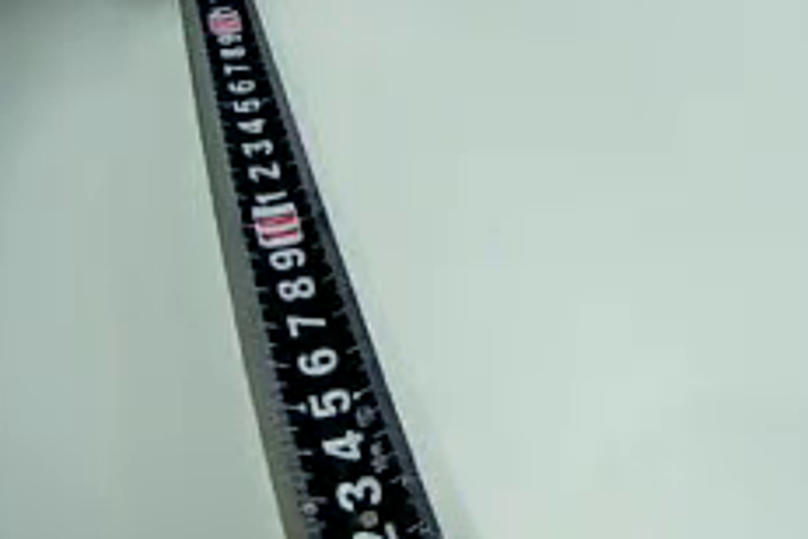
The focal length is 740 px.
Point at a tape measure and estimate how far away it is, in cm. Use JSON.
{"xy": [341, 456], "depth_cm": 13.8}
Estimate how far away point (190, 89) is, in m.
0.237
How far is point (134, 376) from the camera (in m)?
0.165
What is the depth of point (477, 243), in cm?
18.0
